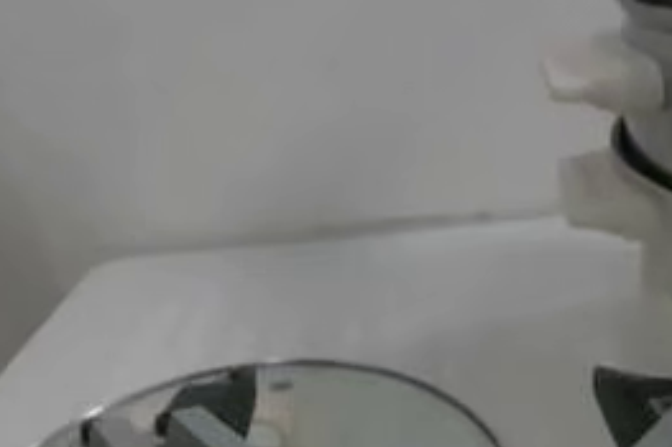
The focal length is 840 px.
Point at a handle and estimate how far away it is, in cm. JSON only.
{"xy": [599, 72], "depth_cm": 34.0}
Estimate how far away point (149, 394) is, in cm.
52.1
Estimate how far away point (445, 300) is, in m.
0.597
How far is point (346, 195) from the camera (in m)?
0.720
